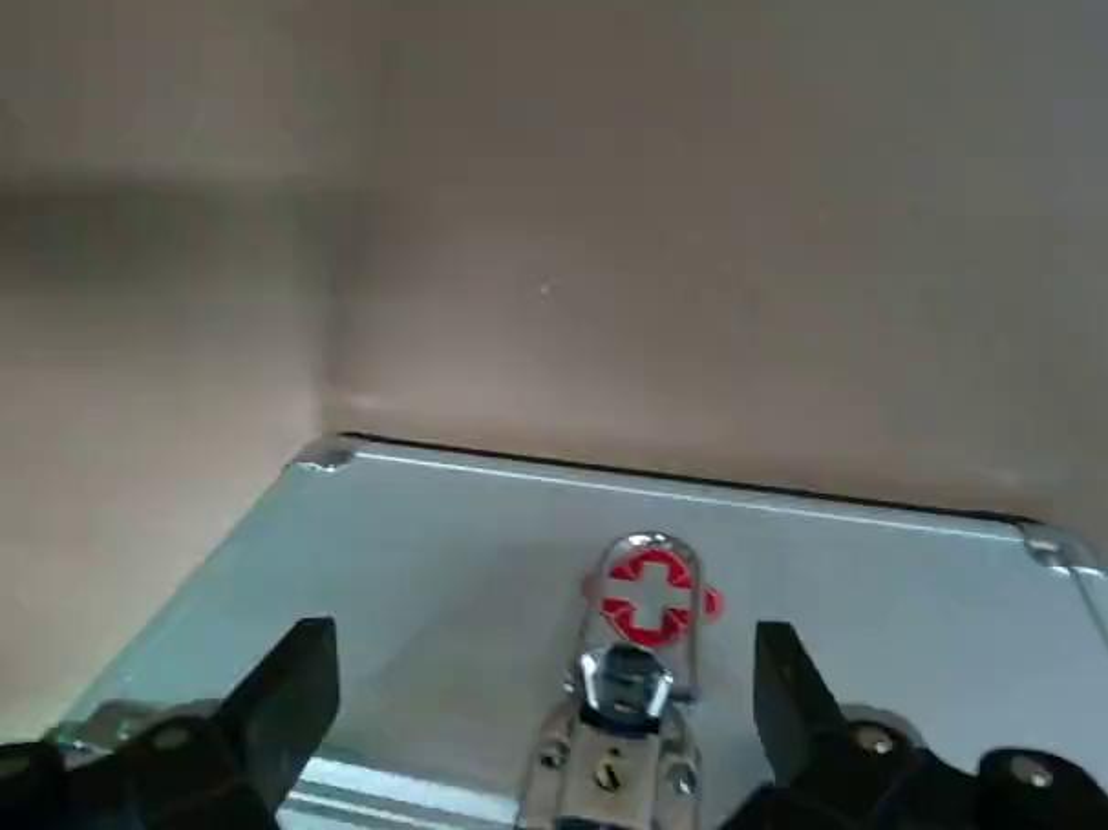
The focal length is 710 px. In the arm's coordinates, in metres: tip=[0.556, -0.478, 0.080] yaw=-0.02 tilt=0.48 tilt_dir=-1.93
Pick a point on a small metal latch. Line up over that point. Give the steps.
Small metal latch: pixel (615, 765)
Going straight down, the gripper lands at: (609, 424)
Gap right in the image ≈ 0.019 m
Gap up in the image ≈ -0.003 m
Image right, in the arm's axes = (cos(yaw), sin(yaw)) = (cos(-0.02), sin(-0.02)) = (1.000, -0.020)
Image up, in the arm's axes = (-sin(yaw), cos(yaw)) = (0.020, 1.000)
Move = gap right × image right + gap up × image up = 0.019 × (1.000, -0.020) + (-0.003) × (0.020, 1.000) = (0.019, -0.003) m
New position = tip + move = (0.556, -0.478) + (0.019, -0.003) = (0.575, -0.481) m
Length of the move = √(0.019² + (-0.003)²) = 0.019 m
Lined up before the move (within 0.02 m)? 0.019 < 0.02, so yes
